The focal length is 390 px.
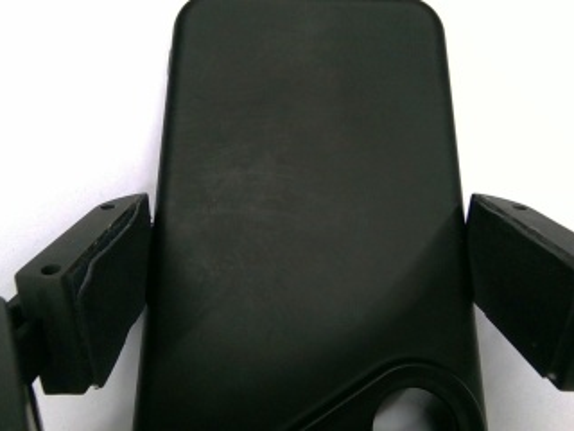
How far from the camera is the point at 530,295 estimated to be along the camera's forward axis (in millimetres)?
73

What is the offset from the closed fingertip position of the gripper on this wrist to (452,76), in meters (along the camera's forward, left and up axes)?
(0.008, -0.042, 0.045)

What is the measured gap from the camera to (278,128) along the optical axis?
0.09 metres

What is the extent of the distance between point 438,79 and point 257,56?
0.152 feet

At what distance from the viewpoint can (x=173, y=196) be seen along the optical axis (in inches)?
3.48

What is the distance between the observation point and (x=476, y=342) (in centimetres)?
8.5

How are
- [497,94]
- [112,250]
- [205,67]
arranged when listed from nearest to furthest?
[112,250] → [205,67] → [497,94]

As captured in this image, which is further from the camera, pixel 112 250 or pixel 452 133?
pixel 452 133

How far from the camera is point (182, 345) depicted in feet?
0.26

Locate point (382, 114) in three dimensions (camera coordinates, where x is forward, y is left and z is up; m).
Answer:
(0.095, -0.023, 0.025)

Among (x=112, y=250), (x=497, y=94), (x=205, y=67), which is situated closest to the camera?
(x=112, y=250)

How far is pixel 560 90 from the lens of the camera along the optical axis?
0.12m

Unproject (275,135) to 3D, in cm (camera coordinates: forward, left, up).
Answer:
(9.2, 0.3, 1.9)

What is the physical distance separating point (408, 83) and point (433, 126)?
0.01 meters

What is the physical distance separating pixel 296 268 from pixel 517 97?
8.9 centimetres

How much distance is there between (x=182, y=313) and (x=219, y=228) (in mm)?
20

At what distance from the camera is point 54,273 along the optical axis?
61 mm

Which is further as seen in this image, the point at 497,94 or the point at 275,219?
the point at 497,94

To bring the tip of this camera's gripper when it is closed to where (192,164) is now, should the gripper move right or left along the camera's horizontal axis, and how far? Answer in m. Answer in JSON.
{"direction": "left", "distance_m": 0.031}

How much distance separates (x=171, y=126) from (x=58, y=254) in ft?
0.13

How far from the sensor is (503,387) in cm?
9.7

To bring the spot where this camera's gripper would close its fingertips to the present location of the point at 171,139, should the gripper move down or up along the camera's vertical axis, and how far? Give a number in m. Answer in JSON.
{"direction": "up", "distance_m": 0.020}

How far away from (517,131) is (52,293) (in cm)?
12.4

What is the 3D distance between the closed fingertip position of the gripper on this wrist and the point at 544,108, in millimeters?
77

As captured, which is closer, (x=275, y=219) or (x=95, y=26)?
(x=275, y=219)

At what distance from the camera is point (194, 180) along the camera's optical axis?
89 mm

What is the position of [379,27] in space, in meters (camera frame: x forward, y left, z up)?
(0.101, -0.024, 0.049)
